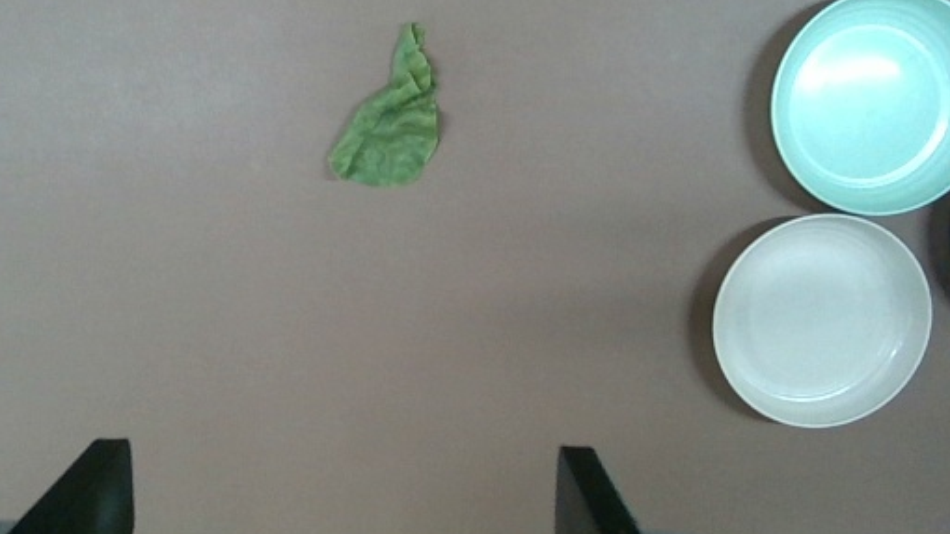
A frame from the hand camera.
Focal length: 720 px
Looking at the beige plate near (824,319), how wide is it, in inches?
approximately 7.8 in
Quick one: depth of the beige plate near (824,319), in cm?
approximately 66.4 cm
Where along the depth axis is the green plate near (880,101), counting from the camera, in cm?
approximately 64.4 cm
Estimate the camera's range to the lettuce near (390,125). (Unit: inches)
approximately 25.3 in
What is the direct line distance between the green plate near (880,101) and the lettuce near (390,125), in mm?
approximately 441 mm
